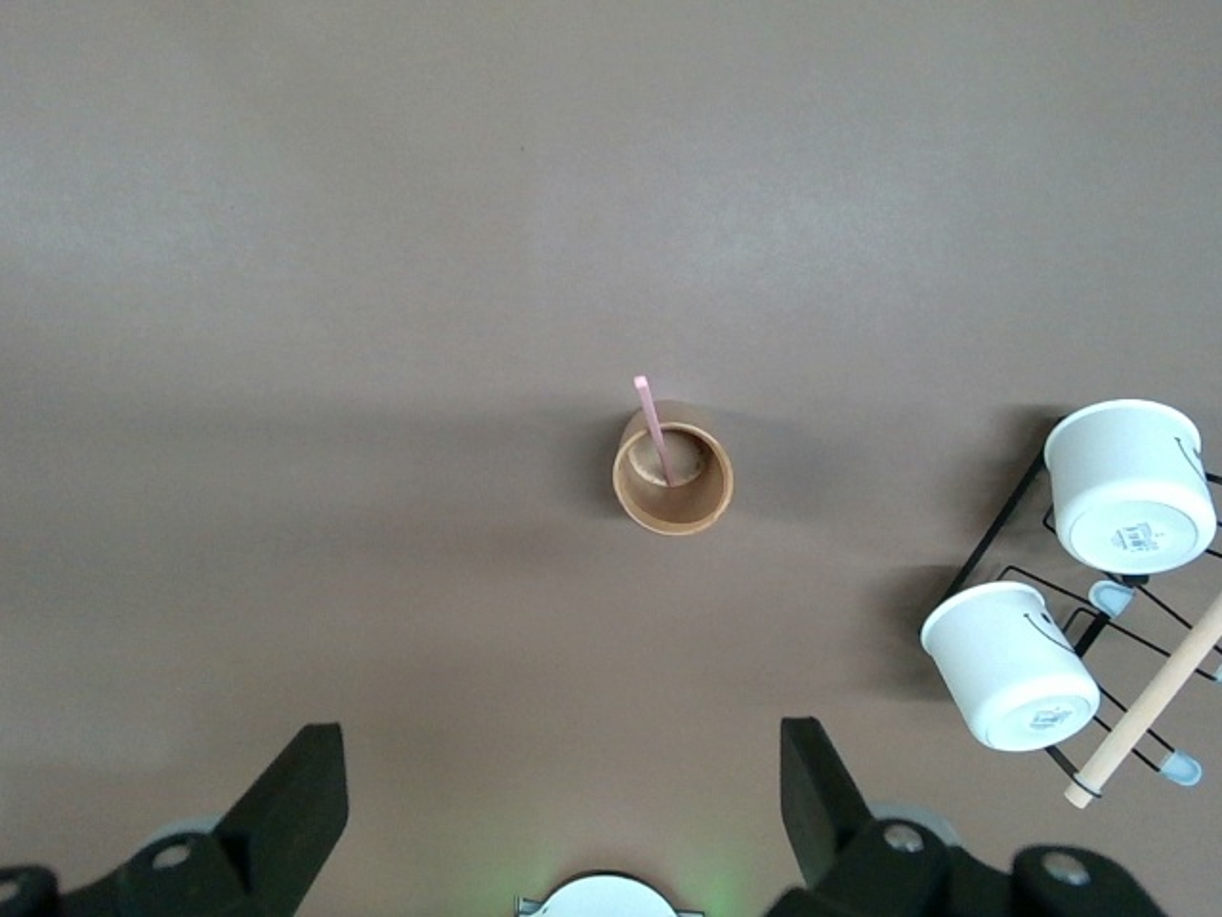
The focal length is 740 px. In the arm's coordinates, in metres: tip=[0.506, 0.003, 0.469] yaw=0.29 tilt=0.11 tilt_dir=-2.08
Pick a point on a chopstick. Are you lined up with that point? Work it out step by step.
Chopstick: pixel (644, 394)
Going straight down, the gripper lands at: (638, 428)
Offset right in the image ≈ 0.007 m
Offset up in the image ≈ 0.039 m
Image right, in the arm's axes = (cos(yaw), sin(yaw)) = (cos(0.29), sin(0.29)) = (0.958, 0.286)
Image up, in the arm's axes = (-sin(yaw), cos(yaw)) = (-0.286, 0.958)
Move = offset right × image right + offset up × image up = 0.007 × (0.958, 0.286) + 0.039 × (-0.286, 0.958) = (-0.004, 0.039) m
New position = tip + move = (0.506, 0.003) + (-0.004, 0.039) = (0.502, 0.042) m
Length of the move = √((-0.004)² + 0.039²) = 0.039 m
Lined up (within 0.02 m)? 0.039 ≥ 0.02, so no
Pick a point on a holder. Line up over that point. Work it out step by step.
Holder: pixel (673, 480)
Going straight down, the gripper lands at: (638, 428)
Offset right in the image ≈ 0.028 m
Offset up in the image ≈ -0.039 m
Image right, in the arm's axes = (cos(yaw), sin(yaw)) = (cos(0.29), sin(0.29)) = (0.958, 0.286)
Image up, in the arm's axes = (-sin(yaw), cos(yaw)) = (-0.286, 0.958)
Move = offset right × image right + offset up × image up = 0.028 × (0.958, 0.286) + (-0.039) × (-0.286, 0.958) = (0.038, -0.029) m
New position = tip + move = (0.506, 0.003) + (0.038, -0.029) = (0.544, -0.026) m
Length of the move = √(0.038² + (-0.029)²) = 0.048 m
Lined up already (within 0.02 m)? 0.048 ≥ 0.02, so no
